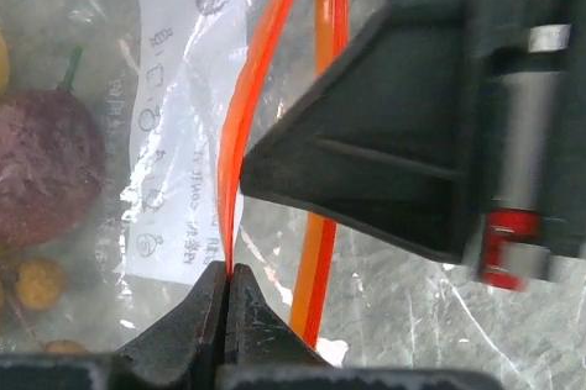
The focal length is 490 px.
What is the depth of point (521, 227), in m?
0.099
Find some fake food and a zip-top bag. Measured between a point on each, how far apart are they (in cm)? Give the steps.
Fake food: pixel (31, 164), depth ≈ 21.8 cm
Zip-top bag: pixel (186, 127), depth ≈ 22.6 cm
Offset across the image ≈ 7.1 cm
Depth offset = 22.6 − 21.8 = 0.8 cm
Distance = √(offset across the image² + depth offset²) = √(7.1² + 0.8²) = 7.1 cm
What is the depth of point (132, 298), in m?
0.234
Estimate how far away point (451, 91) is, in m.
0.110
